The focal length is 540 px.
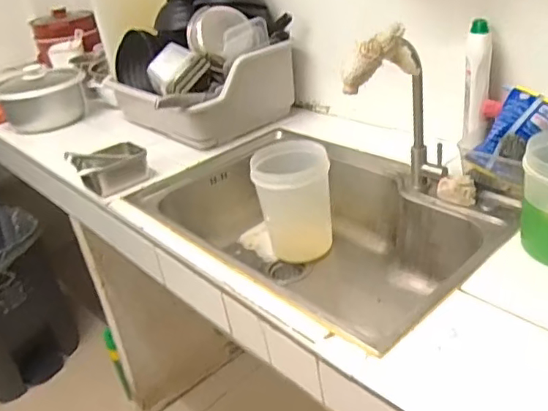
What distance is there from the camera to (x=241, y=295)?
2.567 ft

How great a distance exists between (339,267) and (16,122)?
2.943 feet

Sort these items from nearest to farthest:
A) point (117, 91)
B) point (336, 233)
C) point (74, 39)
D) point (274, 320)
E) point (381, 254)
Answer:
1. point (274, 320)
2. point (381, 254)
3. point (336, 233)
4. point (117, 91)
5. point (74, 39)

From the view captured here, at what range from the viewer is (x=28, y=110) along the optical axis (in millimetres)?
1387

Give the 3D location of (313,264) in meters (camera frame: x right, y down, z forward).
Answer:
(0.086, 0.127, 1.154)

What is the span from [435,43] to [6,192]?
134.7 cm

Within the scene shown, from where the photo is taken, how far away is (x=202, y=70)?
3.863 feet

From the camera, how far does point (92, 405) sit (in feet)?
5.813

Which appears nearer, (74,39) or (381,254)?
(381,254)

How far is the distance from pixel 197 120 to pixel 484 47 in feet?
1.929

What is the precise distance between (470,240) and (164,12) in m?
0.945

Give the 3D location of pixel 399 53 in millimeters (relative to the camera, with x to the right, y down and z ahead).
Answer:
(190, -232, 807)

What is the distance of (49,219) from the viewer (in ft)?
5.453

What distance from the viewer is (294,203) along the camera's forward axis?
1107 millimetres

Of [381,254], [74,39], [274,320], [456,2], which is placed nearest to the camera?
[274,320]

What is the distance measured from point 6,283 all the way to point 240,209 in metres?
0.856

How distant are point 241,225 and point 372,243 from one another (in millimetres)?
297

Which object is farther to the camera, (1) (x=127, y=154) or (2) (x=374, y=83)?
(2) (x=374, y=83)

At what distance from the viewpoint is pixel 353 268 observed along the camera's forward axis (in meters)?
1.098

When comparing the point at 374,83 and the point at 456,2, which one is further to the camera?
the point at 374,83

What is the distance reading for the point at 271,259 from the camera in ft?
3.858

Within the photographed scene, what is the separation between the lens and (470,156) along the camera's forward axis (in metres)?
0.896

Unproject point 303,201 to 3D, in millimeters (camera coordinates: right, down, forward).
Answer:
(61, -8, 1105)
